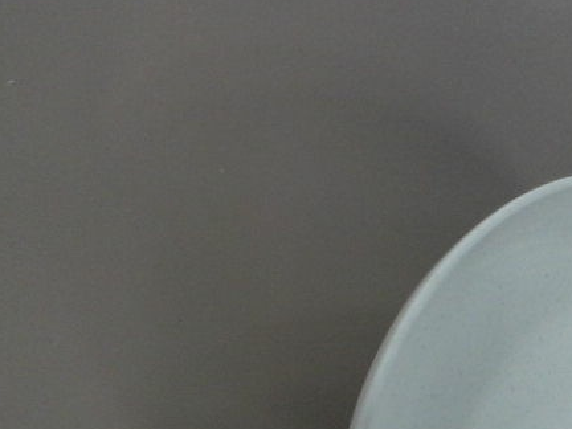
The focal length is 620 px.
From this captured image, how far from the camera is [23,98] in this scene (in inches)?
10.99

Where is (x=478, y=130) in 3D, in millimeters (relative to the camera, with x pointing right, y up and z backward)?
(93, 41, -298)

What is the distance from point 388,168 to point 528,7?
10.9cm

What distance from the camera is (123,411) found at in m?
0.27

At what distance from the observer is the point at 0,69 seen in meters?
0.28

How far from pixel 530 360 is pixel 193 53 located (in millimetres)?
194

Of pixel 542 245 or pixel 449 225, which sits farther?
pixel 449 225

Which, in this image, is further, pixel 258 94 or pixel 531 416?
pixel 258 94

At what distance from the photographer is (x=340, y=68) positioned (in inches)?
11.58

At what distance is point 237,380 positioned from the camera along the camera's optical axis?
278mm

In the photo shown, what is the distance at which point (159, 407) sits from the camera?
10.79 inches

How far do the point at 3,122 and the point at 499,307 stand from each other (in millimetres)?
223

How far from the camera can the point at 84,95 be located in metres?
0.28

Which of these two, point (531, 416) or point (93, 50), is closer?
point (531, 416)

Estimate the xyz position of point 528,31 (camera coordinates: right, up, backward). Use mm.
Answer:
(120, 91, -304)

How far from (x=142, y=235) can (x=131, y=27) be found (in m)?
0.10

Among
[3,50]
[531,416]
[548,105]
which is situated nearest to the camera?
[531,416]

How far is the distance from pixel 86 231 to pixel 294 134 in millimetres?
104

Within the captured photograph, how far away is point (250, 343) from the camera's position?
28.0 centimetres

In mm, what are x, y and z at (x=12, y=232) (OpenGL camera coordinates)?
(-121, -8, -274)

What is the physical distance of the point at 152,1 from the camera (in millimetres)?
288

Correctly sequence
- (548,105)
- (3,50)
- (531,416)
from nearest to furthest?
(531,416)
(3,50)
(548,105)

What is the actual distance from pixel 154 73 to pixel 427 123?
0.13 meters
